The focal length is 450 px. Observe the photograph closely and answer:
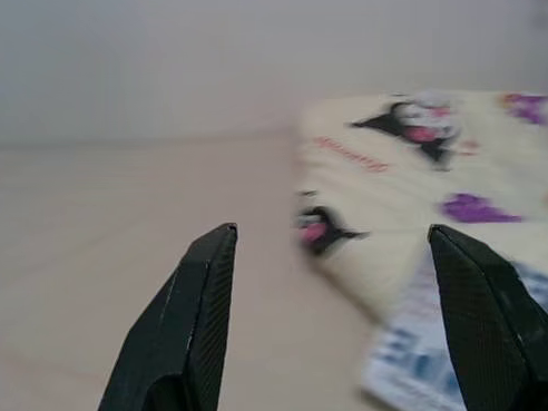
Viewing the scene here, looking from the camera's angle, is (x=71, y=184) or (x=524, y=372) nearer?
(x=524, y=372)

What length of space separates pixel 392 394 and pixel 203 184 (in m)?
0.557

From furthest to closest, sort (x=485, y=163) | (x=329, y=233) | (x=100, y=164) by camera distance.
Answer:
1. (x=100, y=164)
2. (x=485, y=163)
3. (x=329, y=233)

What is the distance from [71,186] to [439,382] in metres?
0.779

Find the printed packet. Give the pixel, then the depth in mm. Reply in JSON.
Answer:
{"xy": [433, 367], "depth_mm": 480}

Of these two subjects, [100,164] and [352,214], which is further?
[100,164]

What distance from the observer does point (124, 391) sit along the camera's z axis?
0.219 ft

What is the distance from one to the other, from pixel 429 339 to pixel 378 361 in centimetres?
6.1

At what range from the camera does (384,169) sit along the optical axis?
0.810 meters

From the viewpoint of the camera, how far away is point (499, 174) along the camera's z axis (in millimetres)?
786

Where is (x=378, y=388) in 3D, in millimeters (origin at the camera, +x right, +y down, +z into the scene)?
(112, 195, 486)

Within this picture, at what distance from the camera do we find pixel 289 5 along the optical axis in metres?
0.916

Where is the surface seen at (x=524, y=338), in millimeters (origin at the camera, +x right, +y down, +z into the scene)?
(40, 21, 71)

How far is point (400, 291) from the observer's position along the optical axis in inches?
21.94

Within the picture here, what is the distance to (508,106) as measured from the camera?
0.923 m

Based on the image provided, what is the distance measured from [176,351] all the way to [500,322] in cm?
5.4

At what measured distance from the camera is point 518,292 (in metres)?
0.079

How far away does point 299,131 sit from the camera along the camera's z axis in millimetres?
957
